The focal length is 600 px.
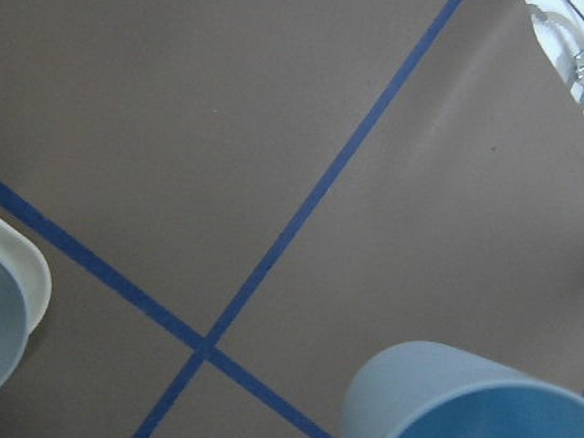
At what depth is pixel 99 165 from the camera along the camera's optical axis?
360 millimetres

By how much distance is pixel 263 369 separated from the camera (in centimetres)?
42.6

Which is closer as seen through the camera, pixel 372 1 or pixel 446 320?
pixel 372 1

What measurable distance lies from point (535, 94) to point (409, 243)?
204 millimetres

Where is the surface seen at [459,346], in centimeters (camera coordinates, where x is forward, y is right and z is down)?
(52.5, 14.6, 11.1)

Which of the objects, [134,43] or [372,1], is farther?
[372,1]

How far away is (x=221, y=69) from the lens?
0.396 meters

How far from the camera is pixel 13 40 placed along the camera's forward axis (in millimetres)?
332

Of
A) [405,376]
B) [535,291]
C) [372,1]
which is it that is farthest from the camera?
[535,291]

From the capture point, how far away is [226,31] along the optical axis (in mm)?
397

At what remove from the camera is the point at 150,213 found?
37.8cm

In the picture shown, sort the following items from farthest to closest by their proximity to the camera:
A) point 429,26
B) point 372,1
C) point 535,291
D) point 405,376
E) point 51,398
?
point 535,291 > point 429,26 > point 372,1 > point 51,398 > point 405,376

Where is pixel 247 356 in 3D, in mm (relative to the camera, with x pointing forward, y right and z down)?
(419, -30, 95)

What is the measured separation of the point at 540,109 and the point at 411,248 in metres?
0.202

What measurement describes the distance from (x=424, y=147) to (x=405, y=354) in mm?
300

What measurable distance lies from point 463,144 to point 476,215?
63 millimetres

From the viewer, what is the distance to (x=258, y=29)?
40.8 cm

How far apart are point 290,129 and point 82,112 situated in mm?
141

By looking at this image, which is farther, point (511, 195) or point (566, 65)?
point (566, 65)

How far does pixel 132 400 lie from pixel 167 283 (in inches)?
2.91

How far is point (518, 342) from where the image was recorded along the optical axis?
1.855 ft

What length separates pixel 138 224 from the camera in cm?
37.4

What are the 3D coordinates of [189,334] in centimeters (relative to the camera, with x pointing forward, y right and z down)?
(39.6, -6.6, 7.5)
